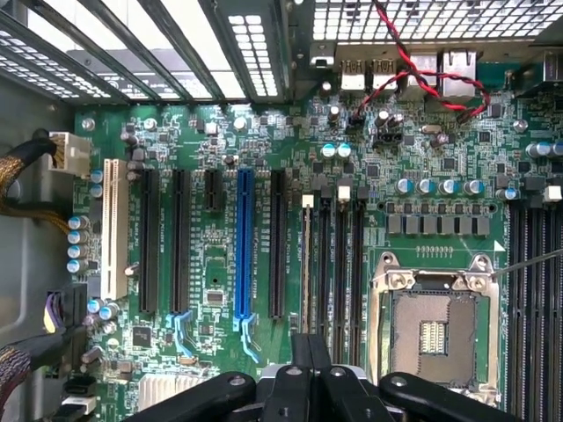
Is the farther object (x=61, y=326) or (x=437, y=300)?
(x=437, y=300)

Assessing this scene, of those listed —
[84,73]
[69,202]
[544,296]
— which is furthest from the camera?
[69,202]

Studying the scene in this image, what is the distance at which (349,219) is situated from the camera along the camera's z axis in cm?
21.3

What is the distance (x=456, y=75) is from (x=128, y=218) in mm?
207

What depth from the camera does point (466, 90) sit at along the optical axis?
18.1 centimetres

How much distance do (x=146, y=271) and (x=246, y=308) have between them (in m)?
0.07

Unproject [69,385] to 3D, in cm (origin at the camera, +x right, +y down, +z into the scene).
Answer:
(-13.4, 10.9, 21.8)

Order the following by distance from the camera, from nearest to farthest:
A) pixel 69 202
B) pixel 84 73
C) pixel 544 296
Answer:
pixel 84 73 < pixel 544 296 < pixel 69 202

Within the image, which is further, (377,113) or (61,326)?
(377,113)

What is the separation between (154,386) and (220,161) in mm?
147

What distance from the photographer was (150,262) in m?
0.22

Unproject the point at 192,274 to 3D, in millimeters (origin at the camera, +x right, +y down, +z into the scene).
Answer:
(-56, 38, 220)

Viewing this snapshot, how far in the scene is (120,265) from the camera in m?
0.21

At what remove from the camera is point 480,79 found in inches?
7.93

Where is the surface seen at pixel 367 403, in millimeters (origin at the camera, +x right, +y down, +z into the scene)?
(20, 43, 78)

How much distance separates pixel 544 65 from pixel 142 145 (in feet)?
0.78

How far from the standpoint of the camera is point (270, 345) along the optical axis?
217 millimetres

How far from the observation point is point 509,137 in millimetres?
208

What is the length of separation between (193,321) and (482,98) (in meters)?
0.23

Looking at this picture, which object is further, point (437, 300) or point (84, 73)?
point (437, 300)

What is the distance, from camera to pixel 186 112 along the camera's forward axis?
22.2 cm

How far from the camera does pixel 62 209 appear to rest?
0.22 metres

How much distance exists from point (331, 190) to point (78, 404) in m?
0.21
